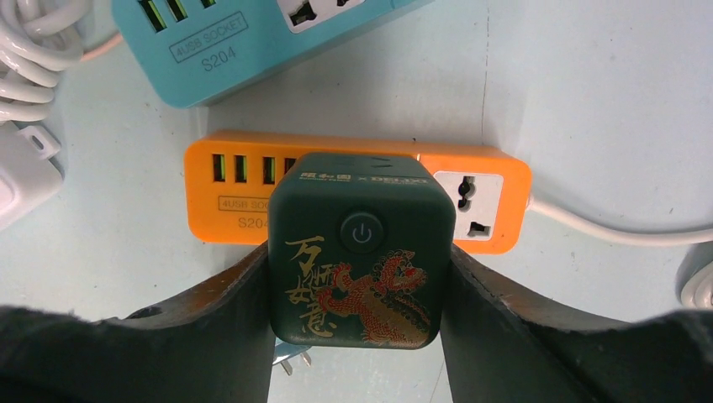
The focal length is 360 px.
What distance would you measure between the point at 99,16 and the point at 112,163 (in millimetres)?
69

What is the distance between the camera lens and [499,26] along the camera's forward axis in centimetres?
17.8

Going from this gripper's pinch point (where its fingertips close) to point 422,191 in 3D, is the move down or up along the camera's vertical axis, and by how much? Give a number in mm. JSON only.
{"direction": "up", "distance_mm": 21}

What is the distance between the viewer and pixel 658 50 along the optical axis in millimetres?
186

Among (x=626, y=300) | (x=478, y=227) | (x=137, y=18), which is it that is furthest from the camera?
(x=626, y=300)

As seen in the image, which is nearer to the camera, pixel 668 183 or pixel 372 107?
pixel 372 107

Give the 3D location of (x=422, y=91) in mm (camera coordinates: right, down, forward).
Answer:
(32, -57, 185)

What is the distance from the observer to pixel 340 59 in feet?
0.583

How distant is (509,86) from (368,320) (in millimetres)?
145

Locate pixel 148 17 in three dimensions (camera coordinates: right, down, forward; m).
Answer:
(-0.083, -0.073, 0.141)

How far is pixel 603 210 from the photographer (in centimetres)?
21.2

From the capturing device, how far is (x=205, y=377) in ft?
0.230

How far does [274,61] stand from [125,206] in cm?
11.7

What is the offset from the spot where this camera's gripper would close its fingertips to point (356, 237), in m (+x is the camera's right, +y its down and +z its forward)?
(0.000, -0.007, -0.047)

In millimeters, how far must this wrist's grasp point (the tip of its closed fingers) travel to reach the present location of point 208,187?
72

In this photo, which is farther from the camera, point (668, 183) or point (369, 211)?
point (668, 183)

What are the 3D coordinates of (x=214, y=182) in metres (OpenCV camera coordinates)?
(-0.064, -0.009, 0.160)

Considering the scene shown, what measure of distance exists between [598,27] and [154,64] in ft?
0.688

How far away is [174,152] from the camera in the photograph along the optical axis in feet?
0.609

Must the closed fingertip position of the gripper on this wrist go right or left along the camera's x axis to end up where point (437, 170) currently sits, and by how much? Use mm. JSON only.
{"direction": "right", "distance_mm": 37}

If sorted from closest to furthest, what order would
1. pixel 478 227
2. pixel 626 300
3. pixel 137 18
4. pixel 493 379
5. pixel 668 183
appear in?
pixel 493 379 → pixel 137 18 → pixel 478 227 → pixel 668 183 → pixel 626 300

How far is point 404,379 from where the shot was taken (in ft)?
0.787

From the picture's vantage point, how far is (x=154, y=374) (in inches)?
2.20

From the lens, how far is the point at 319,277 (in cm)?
10.6

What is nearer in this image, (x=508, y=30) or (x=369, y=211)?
(x=369, y=211)

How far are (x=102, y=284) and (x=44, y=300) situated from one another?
3.5 cm

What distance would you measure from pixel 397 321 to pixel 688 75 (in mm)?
210
